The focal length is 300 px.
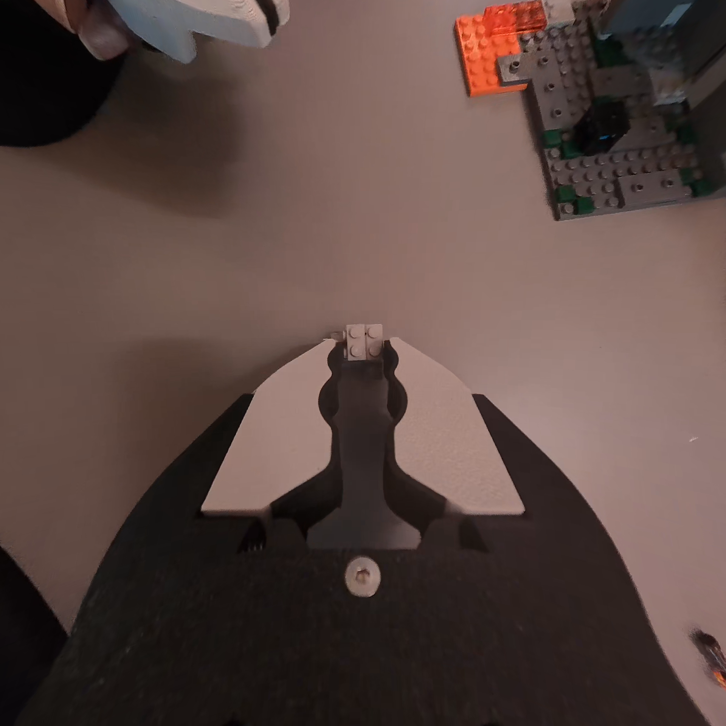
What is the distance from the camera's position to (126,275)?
0.521 feet

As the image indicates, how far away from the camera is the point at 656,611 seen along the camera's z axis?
0.141 meters

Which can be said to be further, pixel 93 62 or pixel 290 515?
pixel 93 62

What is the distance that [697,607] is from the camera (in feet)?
0.465

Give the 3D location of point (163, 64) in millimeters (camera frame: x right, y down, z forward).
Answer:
(-114, -170, 173)

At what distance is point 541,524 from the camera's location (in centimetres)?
6.1

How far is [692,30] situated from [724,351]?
167 millimetres

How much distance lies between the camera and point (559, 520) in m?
0.061

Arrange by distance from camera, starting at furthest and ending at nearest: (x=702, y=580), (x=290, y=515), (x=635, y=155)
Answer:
(x=635, y=155)
(x=702, y=580)
(x=290, y=515)

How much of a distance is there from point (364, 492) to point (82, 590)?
137 millimetres

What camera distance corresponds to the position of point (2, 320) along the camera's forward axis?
0.155m

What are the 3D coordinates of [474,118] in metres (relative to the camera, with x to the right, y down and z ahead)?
(0.063, -0.137, 0.171)

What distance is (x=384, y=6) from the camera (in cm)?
17.9

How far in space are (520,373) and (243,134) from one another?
0.648 feet

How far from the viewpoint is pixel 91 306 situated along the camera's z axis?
15.7 centimetres

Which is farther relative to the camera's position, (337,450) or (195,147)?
(195,147)

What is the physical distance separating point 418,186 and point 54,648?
0.905ft

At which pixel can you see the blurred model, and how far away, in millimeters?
(613, 129), 150 millimeters

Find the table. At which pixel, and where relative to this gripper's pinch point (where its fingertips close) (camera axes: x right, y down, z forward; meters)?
(353,243), offset (-0.005, -0.055, 0.018)
